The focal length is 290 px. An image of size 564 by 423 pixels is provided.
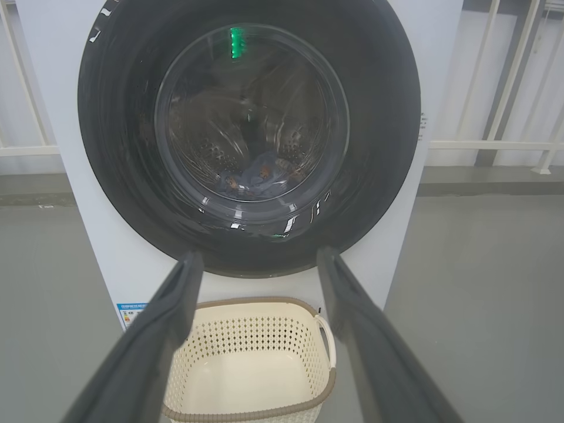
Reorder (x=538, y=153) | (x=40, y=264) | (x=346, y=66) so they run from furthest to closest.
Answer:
(x=538, y=153), (x=40, y=264), (x=346, y=66)

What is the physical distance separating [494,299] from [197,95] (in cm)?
89.2

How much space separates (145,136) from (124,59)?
107 mm

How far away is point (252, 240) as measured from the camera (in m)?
0.50

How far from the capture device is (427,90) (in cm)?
44.5

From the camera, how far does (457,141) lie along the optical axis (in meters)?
1.46

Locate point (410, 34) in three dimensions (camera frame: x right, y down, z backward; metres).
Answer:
(0.184, -0.251, -0.404)

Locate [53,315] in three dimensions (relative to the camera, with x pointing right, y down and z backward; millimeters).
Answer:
(-571, 260, -678)

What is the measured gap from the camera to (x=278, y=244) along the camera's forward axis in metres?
0.50

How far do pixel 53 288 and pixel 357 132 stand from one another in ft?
2.88

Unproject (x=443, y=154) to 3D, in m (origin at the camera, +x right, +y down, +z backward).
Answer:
(0.870, -0.306, -1.571)

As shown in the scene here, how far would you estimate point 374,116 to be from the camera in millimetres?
417

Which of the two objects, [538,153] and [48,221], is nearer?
[48,221]

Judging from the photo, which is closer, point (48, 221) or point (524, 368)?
point (524, 368)

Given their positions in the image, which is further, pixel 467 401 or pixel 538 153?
pixel 538 153

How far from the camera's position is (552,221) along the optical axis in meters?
1.20

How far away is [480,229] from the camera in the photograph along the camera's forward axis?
1.14 m

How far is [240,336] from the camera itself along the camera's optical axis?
605 mm

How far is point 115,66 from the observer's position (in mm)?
350

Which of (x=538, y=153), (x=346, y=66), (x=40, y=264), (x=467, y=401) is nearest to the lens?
(x=346, y=66)

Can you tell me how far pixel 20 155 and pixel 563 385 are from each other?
1773 millimetres

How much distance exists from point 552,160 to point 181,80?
2.05 meters

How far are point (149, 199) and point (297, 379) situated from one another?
446 mm
